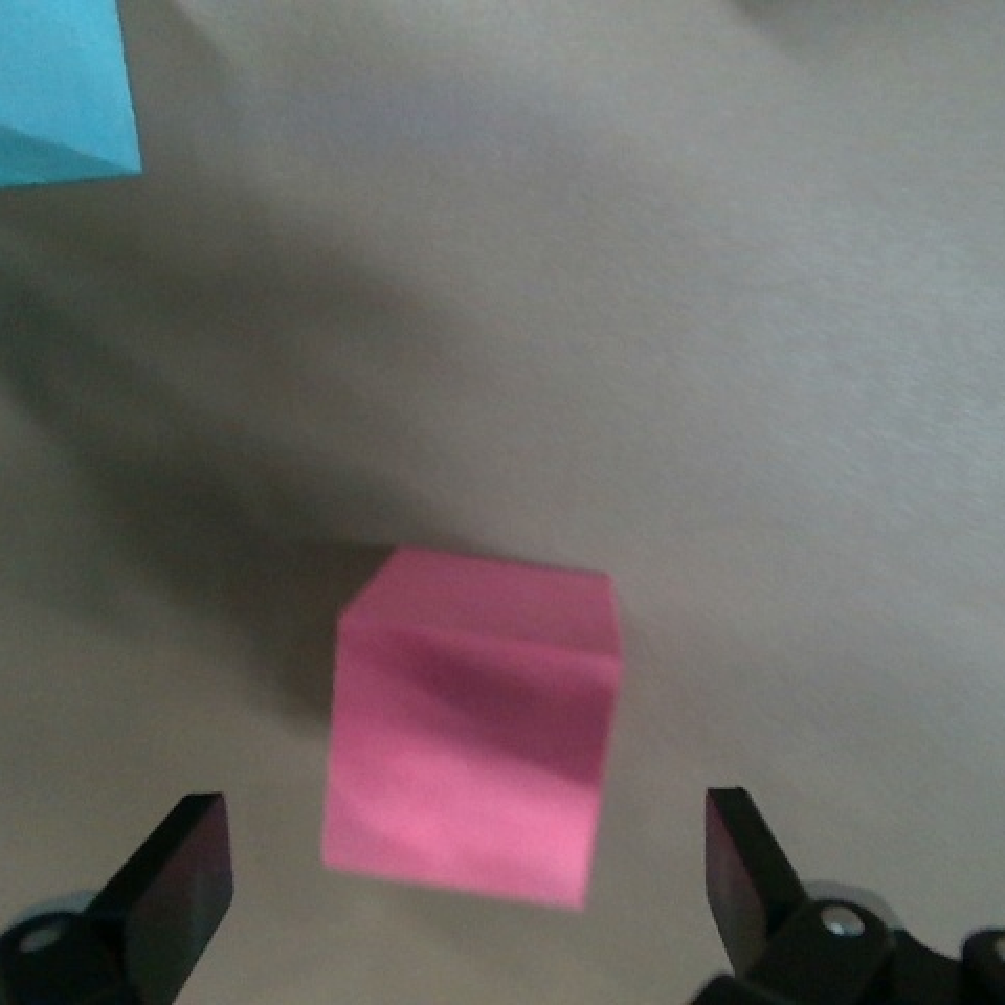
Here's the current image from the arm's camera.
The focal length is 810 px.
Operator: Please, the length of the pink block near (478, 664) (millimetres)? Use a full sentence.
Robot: Along its longest axis, the pink block near (478, 664) measures 79 mm.
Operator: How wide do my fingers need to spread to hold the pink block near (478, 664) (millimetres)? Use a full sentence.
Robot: The pink block near (478, 664) is approximately 56 mm in width.
